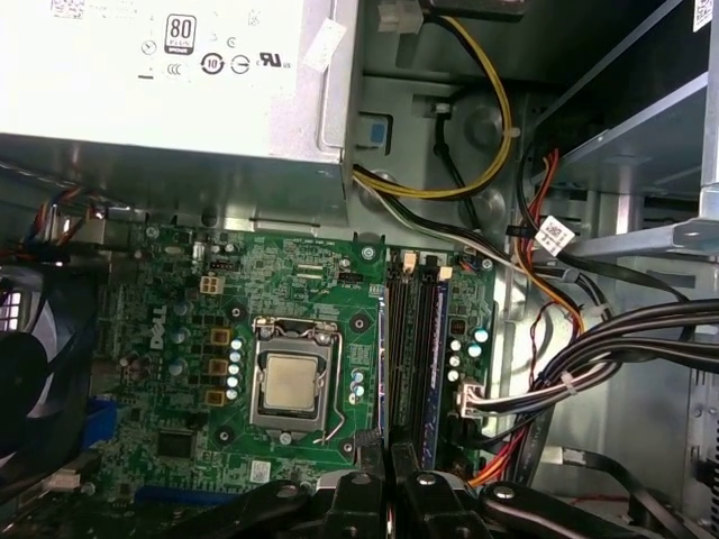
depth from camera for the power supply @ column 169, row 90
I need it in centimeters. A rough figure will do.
13 cm.
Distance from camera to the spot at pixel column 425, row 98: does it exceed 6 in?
Yes.
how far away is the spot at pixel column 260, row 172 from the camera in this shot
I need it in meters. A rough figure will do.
0.15 m.
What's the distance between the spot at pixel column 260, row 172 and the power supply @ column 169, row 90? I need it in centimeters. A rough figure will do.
4 cm.
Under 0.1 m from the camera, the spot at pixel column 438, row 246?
No.
